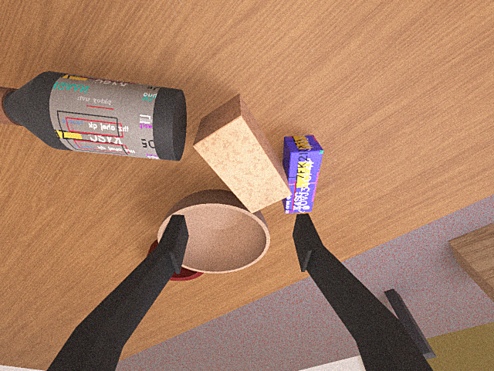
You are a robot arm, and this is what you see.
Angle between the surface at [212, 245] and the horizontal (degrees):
53
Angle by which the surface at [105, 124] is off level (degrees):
15
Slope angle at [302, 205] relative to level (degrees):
0
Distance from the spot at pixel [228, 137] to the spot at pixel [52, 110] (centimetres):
13
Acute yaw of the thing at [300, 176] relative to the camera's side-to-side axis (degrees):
87
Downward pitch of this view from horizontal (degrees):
52
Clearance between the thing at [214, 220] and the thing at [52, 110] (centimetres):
5
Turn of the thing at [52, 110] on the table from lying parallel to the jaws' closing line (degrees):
8
